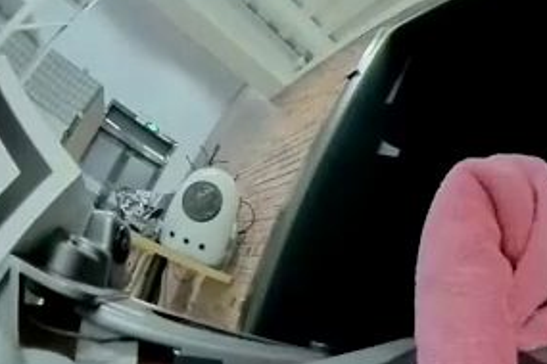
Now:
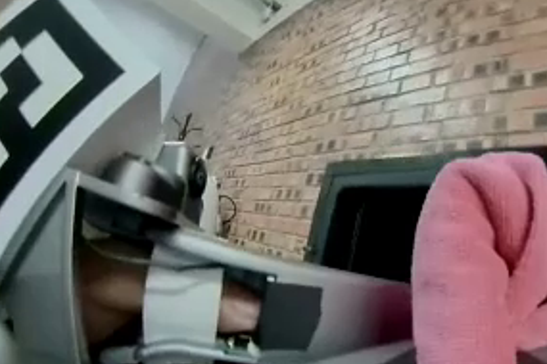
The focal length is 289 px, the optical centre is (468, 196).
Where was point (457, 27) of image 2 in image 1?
hidden
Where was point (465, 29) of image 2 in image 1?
hidden
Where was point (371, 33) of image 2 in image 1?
hidden
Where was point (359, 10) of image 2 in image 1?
hidden
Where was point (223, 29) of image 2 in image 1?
[260, 75]
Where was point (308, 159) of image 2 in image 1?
hidden
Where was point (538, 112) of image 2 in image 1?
out of view
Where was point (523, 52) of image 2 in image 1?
hidden
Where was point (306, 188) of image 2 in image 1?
hidden
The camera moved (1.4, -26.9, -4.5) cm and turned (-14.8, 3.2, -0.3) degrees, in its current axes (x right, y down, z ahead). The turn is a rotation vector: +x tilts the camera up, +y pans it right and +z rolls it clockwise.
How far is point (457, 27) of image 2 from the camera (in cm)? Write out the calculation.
Match in image 1: hidden, so can't triangulate
Estimated depth ≈ 84.6 cm
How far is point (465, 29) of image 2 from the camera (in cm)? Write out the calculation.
Match in image 1: hidden, so can't triangulate
Estimated depth ≈ 82.8 cm
